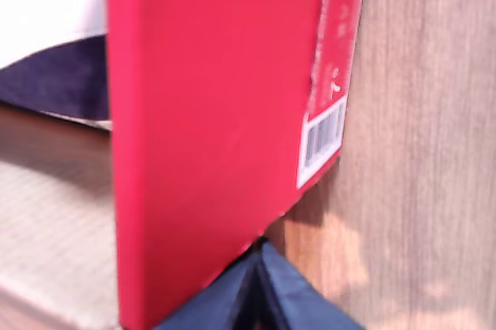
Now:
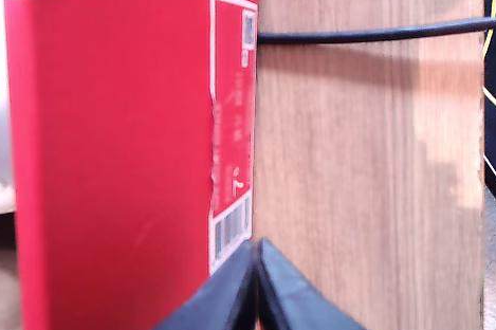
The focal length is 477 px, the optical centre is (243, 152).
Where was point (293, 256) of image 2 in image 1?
[387, 161]
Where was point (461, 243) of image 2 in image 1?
out of view
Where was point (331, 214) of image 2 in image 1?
[438, 116]
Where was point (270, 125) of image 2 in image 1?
[373, 11]
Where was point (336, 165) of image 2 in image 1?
[451, 59]
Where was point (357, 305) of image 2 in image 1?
[457, 217]
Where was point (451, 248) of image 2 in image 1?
out of view
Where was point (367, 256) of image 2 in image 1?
[476, 165]
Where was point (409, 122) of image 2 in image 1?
out of view
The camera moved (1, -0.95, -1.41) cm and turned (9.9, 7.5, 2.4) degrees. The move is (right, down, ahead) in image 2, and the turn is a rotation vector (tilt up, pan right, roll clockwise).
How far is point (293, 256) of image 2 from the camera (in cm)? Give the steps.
Match in image 1: (387, 161)
Lens distortion: small
Corrected for the turn = (387, 161) rotated by (-9.9, -7.5, -2.4) degrees = (325, 238)
Disparity in x = 325 - 293 = 32 px
Pixels from centre = 325 - 243 = 82 px
Depth = (focal length · move right - pixels from centre · move ahead) / disparity = (477 · 1 - 82 · (-1.41)) / 32 = (477 - (-115.62)) / 32 = 592.62 / 32 = 18.5 cm
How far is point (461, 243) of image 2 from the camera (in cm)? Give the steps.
Match in image 1: out of view, so can't triangulate
Depth by eye ≈ 16.6 cm
